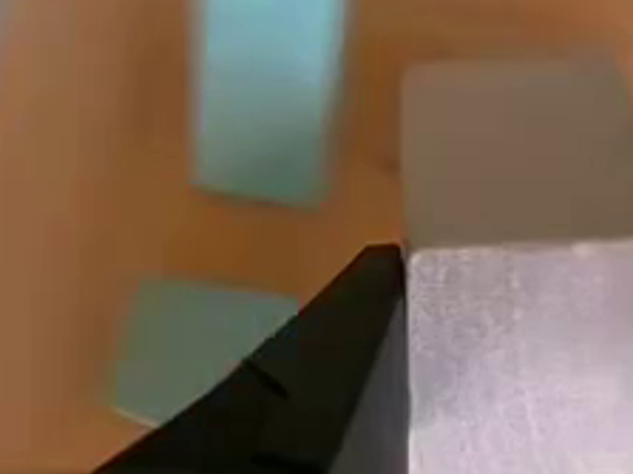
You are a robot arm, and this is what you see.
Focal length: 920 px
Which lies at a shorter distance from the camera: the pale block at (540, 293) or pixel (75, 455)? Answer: pale block at (540, 293)
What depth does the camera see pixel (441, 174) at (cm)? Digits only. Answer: 10.2
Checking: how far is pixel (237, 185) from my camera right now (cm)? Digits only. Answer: 21.0
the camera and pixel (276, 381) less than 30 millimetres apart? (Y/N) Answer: N.
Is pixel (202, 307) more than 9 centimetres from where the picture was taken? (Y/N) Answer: Y.
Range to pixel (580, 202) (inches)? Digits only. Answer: 3.7
